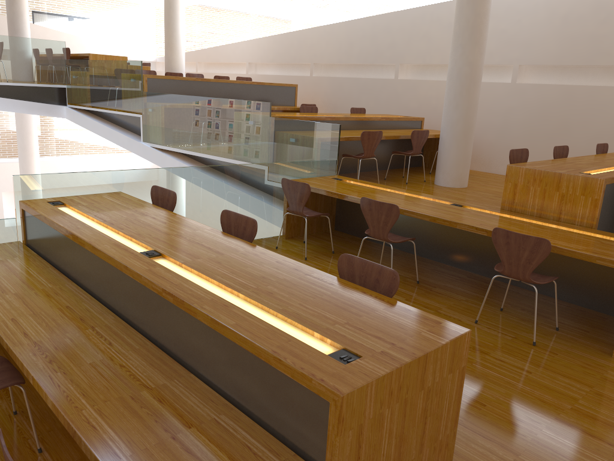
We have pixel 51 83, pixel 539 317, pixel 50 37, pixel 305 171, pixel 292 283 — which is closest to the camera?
pixel 292 283

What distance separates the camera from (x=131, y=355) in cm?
239

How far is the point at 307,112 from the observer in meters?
8.32

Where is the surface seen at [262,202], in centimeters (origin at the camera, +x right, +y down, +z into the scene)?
(-44, -28, 529)

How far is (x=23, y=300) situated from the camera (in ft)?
9.54

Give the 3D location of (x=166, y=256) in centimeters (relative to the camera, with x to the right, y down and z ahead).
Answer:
(-74, 14, 281)

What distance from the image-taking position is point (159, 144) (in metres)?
8.07

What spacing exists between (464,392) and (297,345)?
4.33 ft

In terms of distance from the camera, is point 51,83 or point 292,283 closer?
point 292,283

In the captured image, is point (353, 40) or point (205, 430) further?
point (353, 40)

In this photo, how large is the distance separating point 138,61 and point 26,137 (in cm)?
536

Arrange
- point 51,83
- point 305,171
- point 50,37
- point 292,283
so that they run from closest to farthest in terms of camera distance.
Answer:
point 292,283 < point 305,171 < point 51,83 < point 50,37

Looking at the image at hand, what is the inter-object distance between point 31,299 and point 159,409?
4.43 feet

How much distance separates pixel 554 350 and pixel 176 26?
1036 cm

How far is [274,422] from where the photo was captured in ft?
6.26

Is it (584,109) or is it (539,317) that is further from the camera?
(584,109)

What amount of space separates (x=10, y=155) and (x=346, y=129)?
10334 millimetres

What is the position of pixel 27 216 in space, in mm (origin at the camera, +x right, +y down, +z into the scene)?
(-1973, -95, 3759)

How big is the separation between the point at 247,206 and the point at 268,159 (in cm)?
148

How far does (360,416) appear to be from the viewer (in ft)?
5.59

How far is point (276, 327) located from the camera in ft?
6.87

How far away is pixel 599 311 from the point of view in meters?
4.00

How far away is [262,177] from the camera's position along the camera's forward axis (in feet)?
17.2
